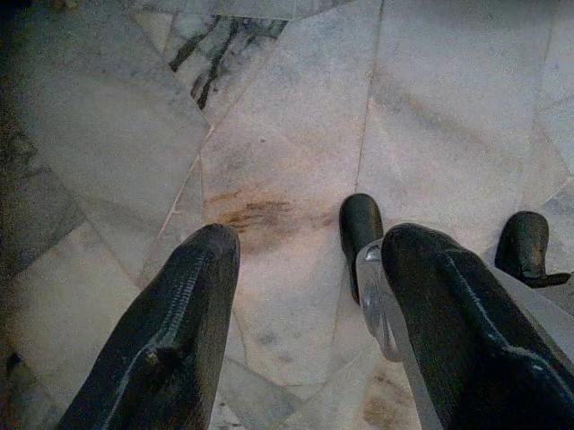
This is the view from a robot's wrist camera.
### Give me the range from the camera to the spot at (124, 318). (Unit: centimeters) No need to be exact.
6 cm.

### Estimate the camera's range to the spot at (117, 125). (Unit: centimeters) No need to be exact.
66 cm.

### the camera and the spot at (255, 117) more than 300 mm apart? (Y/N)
Y.

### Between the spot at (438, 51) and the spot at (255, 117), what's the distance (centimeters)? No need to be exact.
33 cm.

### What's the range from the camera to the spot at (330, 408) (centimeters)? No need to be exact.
66 cm.

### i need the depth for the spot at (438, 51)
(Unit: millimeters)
611 mm.

